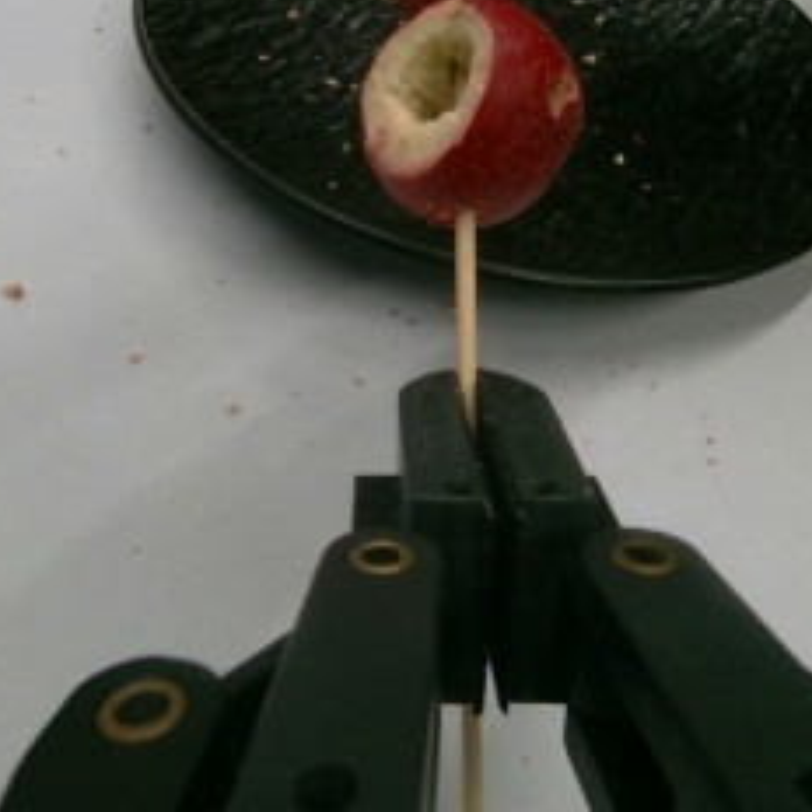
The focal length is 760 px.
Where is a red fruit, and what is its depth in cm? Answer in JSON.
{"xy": [470, 99], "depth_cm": 9.3}
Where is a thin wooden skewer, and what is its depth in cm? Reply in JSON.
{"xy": [463, 257], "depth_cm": 10.8}
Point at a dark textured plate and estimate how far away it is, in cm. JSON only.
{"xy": [715, 169], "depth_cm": 20.6}
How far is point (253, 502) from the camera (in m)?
0.144
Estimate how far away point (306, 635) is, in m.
0.061
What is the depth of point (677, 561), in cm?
7.0
